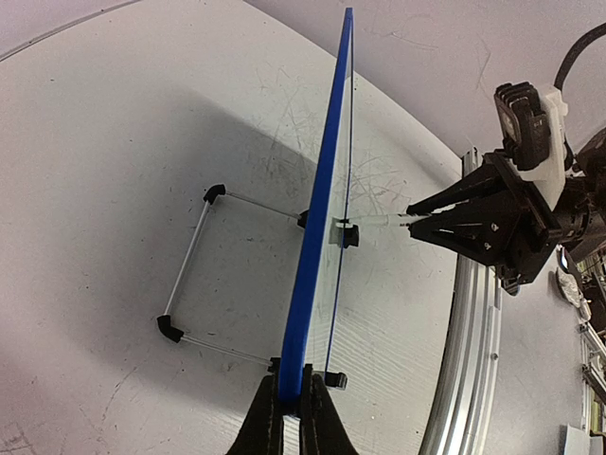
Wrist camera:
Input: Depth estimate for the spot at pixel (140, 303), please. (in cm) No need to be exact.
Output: 24 cm
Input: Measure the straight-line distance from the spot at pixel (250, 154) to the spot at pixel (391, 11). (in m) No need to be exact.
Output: 0.45 m
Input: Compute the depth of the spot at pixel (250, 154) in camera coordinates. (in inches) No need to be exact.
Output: 15 in
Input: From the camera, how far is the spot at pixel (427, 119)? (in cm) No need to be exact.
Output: 65 cm
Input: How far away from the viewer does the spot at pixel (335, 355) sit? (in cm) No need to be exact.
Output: 30 cm
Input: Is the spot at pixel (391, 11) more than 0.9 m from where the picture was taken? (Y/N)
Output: N
